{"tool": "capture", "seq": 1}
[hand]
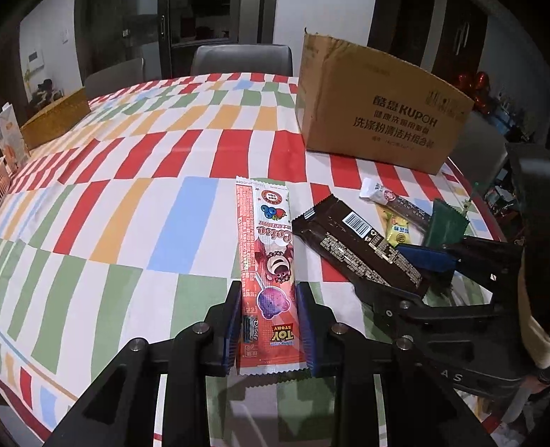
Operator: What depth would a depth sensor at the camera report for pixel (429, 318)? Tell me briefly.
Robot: About 8.5 cm from the camera.
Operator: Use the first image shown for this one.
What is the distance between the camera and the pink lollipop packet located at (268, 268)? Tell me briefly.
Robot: Approximately 11.9 cm.
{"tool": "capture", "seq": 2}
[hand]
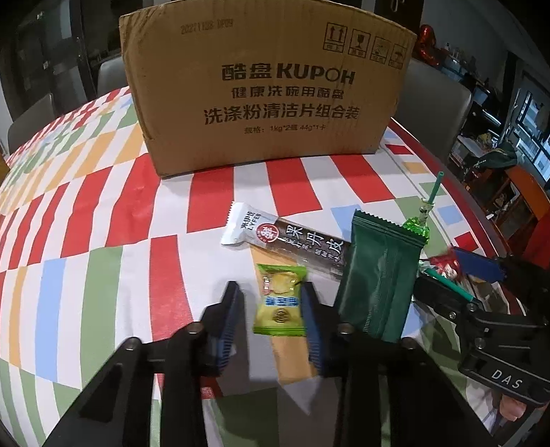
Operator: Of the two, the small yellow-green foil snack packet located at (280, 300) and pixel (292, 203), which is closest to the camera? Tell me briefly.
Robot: The small yellow-green foil snack packet located at (280, 300) is closer to the camera.
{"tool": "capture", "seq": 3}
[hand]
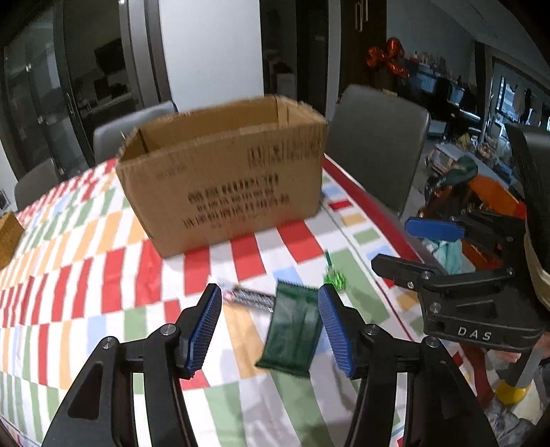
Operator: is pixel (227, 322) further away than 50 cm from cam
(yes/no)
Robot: No.
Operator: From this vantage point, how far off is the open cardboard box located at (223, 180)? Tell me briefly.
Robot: I'd estimate 22.3 cm.
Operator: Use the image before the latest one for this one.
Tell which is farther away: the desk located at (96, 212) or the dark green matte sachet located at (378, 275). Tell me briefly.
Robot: Probably the desk.
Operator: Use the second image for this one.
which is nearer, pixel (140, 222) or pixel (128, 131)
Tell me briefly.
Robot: Pixel (140, 222), it seems.
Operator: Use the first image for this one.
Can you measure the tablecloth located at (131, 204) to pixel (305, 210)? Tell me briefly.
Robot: Roughly 17.6 cm.
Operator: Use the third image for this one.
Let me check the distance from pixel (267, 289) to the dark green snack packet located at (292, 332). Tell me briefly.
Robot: Around 6.8 cm, point to point.
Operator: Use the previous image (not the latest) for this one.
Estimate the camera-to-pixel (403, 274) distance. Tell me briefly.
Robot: That's 10.7 cm.
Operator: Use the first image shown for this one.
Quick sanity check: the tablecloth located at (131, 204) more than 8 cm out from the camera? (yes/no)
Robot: Yes.
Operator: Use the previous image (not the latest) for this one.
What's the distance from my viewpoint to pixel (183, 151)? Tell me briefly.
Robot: 16.3 cm or so.
